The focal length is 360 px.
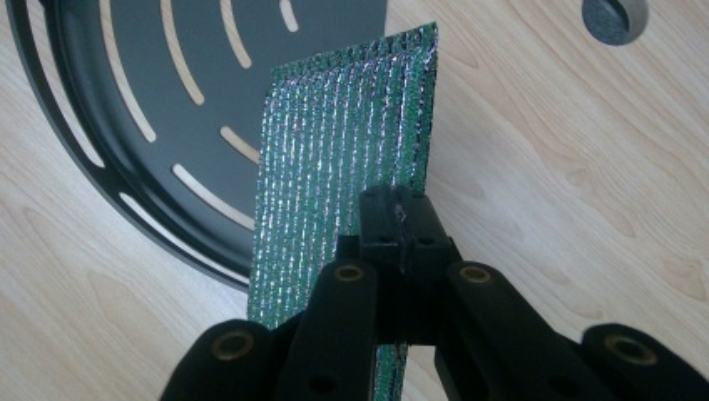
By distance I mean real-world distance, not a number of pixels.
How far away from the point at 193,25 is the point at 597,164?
0.30 m

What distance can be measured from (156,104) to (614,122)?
318 millimetres

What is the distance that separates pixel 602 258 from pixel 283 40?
10.56 inches

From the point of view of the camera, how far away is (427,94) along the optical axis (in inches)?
4.40

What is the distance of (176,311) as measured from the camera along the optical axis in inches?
9.40

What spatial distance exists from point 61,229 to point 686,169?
0.43 meters

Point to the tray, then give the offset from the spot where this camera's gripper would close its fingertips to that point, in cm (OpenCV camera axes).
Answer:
(126, 101), offset (-16.1, -7.3, 12.9)

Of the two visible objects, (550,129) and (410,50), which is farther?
(550,129)

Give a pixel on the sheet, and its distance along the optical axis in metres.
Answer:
(343, 167), 0.144 metres

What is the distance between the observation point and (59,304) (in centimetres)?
23.6

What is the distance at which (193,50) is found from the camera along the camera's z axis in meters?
0.24

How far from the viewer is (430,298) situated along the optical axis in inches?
3.13

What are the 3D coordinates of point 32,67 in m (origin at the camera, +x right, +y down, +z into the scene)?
(-0.184, -0.076, 0.207)

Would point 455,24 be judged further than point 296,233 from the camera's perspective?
Yes

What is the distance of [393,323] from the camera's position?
81mm

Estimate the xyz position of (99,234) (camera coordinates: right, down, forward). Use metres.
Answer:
(-0.168, 0.023, 0.238)

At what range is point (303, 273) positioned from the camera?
0.527 feet

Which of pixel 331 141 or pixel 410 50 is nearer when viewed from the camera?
pixel 410 50

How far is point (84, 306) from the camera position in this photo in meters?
0.24
